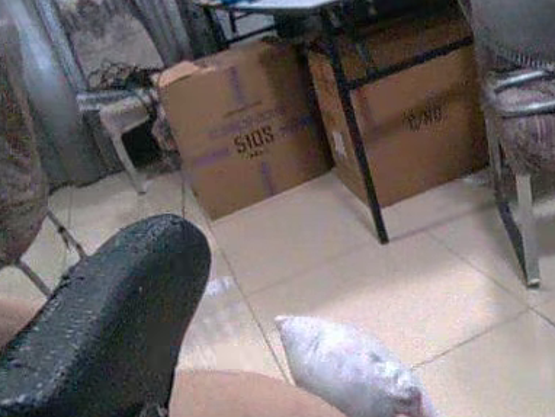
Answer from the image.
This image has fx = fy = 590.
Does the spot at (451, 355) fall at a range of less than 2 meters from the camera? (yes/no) Yes
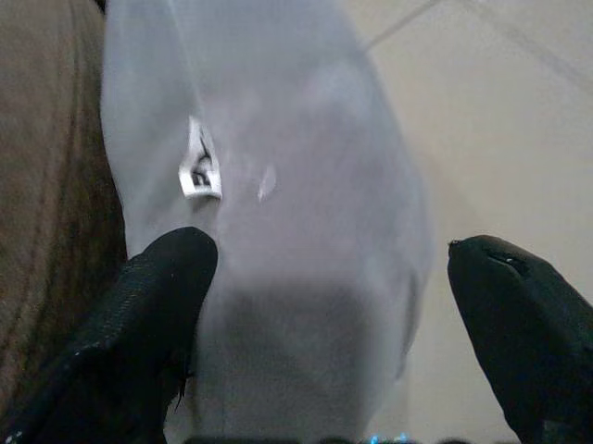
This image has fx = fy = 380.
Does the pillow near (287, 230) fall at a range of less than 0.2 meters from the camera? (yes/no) Yes
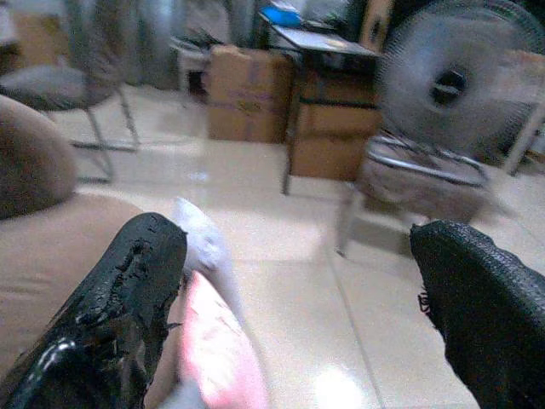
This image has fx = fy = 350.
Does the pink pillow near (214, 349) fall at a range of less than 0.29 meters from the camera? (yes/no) No
